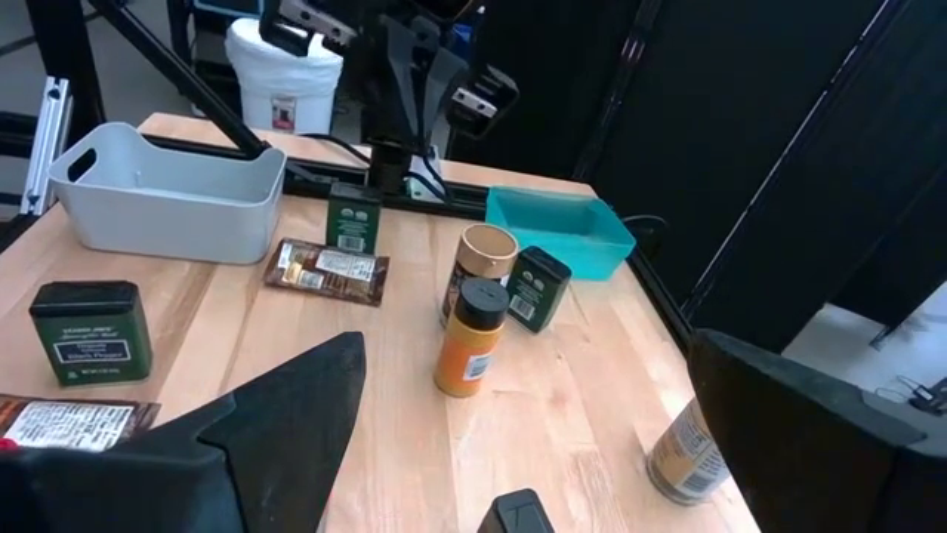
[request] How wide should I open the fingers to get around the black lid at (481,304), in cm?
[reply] ~3.9 cm
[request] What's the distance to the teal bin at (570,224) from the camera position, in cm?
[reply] ~71.8 cm
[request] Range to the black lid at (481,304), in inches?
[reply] ~15.3 in
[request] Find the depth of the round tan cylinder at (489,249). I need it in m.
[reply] ~0.475 m
